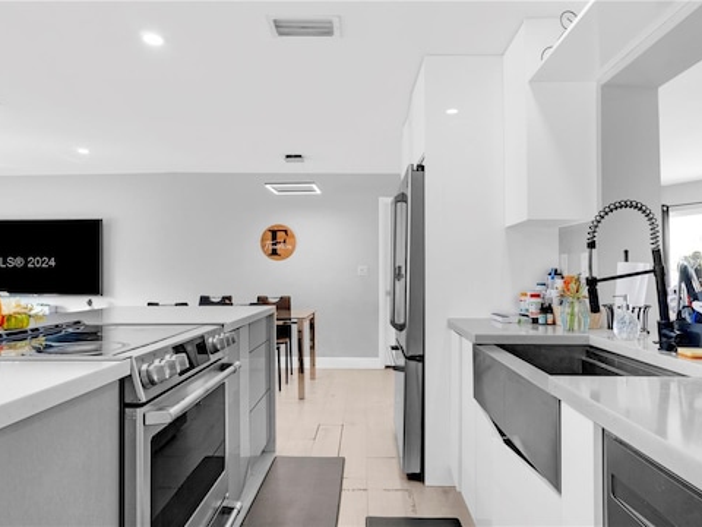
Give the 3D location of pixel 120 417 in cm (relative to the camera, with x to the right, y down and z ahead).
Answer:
(-53, 36, 107)

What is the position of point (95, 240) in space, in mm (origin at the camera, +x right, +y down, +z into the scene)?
(-3359, -298, 6059)

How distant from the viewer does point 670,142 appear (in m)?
5.07

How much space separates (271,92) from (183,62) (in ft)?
2.23

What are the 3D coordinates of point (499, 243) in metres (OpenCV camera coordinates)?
(0.84, -0.11, 2.68)

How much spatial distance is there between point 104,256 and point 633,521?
653 cm

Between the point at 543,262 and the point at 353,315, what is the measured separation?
11.9 ft

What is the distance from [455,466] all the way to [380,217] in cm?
392

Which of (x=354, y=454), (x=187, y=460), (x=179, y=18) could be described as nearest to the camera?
(x=187, y=460)

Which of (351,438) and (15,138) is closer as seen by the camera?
(351,438)

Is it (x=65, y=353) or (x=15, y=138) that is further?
(x=15, y=138)

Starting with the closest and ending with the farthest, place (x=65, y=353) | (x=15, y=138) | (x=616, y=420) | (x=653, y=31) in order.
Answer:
(x=616, y=420) → (x=65, y=353) → (x=653, y=31) → (x=15, y=138)

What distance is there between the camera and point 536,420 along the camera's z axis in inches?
49.4

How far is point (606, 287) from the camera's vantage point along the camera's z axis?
8.24ft

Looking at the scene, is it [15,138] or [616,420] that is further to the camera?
[15,138]

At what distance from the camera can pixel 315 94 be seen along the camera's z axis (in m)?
3.39

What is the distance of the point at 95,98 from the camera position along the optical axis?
3.44 m

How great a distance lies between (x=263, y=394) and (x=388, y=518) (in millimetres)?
929

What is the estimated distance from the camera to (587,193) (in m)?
2.38

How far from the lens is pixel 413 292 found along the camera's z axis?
104 inches

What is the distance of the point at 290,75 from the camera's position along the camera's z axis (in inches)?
120

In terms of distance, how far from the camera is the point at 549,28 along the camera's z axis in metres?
2.38

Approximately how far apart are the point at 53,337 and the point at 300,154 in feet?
13.2
